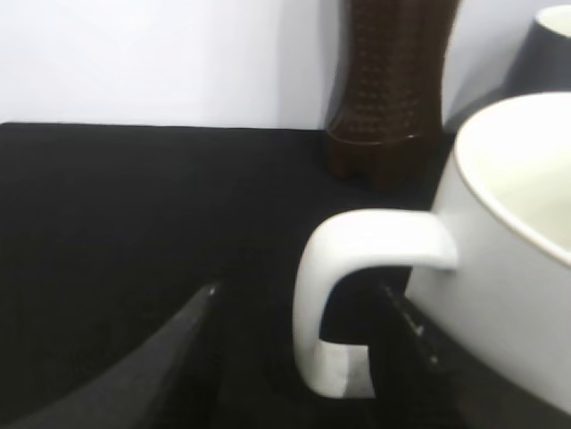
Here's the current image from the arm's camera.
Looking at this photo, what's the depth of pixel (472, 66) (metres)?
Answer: 0.263 metres
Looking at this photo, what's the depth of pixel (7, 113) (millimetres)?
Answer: 293 millimetres
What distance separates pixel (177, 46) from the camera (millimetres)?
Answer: 260 millimetres
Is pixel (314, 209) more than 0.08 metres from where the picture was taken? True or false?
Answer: true
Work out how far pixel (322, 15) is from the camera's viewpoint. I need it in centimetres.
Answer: 24.3 centimetres
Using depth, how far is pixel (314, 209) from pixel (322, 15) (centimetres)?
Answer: 11.4 centimetres
